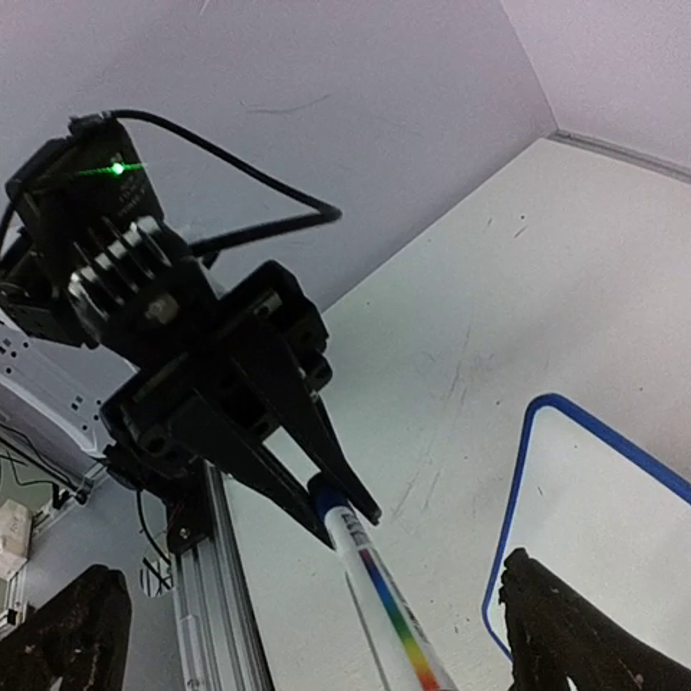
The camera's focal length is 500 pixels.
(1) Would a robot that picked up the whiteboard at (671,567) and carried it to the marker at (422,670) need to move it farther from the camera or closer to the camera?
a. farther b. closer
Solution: b.
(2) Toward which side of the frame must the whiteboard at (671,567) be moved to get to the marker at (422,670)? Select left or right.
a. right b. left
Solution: b.
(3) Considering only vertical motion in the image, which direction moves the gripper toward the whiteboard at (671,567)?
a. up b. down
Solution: b.
